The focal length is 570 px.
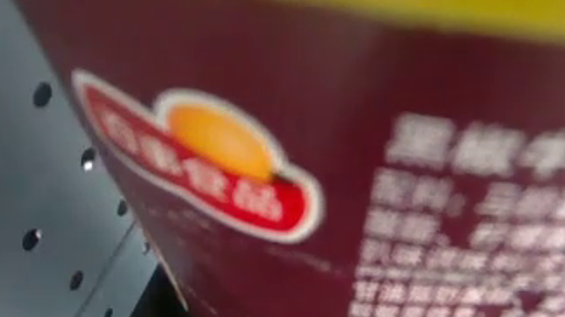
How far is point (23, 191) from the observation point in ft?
0.411

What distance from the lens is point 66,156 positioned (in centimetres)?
13.5

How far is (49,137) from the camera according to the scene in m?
0.128

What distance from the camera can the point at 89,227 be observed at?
0.495 ft

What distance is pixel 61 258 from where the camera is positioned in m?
0.143

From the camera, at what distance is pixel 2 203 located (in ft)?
0.395

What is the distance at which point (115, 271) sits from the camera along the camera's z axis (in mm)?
168

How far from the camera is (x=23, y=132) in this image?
121 millimetres
